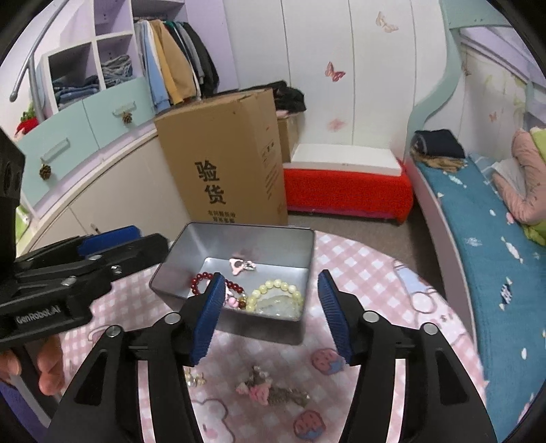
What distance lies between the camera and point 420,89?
0.831 m

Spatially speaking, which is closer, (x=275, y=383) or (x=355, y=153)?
(x=275, y=383)

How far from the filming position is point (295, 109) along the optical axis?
41.05 inches

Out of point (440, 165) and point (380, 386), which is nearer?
point (380, 386)

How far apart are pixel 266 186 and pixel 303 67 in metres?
0.842

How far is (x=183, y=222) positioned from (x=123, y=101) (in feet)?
2.322

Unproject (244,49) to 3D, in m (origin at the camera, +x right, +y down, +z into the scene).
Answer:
(-0.156, -1.131, 0.980)

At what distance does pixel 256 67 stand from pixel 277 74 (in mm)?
150

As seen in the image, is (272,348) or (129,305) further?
(129,305)

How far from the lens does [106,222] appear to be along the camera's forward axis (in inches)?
24.22

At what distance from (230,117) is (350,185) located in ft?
2.478

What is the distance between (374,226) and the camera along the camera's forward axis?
1.231 meters

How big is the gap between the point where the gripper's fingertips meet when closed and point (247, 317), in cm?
3.8

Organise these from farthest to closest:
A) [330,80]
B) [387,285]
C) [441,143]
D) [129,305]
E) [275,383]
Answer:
1. [330,80]
2. [441,143]
3. [129,305]
4. [387,285]
5. [275,383]

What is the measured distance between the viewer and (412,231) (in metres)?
1.141

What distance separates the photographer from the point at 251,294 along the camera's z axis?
0.724 feet

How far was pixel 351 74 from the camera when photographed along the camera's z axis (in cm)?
94.9

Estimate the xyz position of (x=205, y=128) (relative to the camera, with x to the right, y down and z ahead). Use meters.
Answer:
(-0.234, -0.361, 0.691)

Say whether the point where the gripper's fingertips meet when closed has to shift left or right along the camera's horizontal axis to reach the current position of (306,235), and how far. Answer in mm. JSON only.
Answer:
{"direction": "right", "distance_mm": 35}

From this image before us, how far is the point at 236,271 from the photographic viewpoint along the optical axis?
0.250m

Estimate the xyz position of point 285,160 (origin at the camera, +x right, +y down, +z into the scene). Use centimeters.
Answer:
(9.3, -38.0, 116.0)

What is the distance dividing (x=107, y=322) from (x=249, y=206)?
0.758 metres

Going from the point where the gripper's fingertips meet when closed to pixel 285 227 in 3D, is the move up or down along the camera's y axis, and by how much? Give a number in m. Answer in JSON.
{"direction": "up", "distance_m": 0.036}

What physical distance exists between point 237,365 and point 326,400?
0.296 ft

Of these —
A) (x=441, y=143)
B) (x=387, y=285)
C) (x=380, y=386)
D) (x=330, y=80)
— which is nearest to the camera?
(x=380, y=386)

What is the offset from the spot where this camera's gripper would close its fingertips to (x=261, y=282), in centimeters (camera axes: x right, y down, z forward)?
(-1.0, 2.7, 10.8)

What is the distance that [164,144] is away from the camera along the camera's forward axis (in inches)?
31.43
